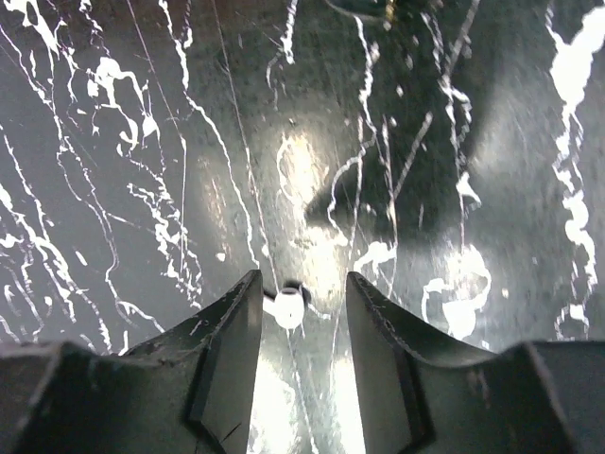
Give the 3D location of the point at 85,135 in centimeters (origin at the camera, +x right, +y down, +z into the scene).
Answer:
(-11.6, -5.0, 19.2)

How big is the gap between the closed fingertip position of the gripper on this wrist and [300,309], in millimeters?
47

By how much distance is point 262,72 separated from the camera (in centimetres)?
15.2

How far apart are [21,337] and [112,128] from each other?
215 mm

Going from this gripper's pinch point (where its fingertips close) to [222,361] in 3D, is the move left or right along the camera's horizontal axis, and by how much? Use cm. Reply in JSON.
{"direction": "left", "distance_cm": 1.7}

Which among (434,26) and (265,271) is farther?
(265,271)

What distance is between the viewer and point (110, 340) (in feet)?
0.84

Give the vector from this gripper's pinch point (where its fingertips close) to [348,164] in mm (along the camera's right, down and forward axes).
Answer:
(20, -48, 8)

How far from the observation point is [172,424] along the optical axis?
0.06m

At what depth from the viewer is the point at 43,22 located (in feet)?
0.57

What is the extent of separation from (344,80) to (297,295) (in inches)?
4.09

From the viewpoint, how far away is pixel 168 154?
18.1cm

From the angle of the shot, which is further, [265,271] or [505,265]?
[265,271]

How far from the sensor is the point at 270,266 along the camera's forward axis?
7.48 inches

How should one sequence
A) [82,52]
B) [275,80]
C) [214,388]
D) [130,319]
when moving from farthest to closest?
[130,319] → [82,52] → [275,80] → [214,388]

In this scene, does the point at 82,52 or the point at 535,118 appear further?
the point at 82,52

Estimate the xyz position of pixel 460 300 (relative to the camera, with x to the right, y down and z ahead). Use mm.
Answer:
(70, 31, 166)

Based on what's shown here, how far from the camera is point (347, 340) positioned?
0.19 metres

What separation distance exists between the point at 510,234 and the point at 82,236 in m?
0.23

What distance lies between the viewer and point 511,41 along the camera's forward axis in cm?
12.3

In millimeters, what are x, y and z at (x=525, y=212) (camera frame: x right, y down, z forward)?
(86, -7, 144)

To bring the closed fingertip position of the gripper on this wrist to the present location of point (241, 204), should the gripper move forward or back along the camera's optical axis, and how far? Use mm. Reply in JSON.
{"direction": "forward", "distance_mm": 31}

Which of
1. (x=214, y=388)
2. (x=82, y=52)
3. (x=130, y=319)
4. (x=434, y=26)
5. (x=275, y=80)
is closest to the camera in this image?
(x=214, y=388)

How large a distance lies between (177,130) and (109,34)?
0.166ft

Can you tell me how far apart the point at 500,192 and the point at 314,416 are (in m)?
0.17

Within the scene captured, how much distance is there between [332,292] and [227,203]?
6.8 cm

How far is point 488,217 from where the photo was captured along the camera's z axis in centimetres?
14.8
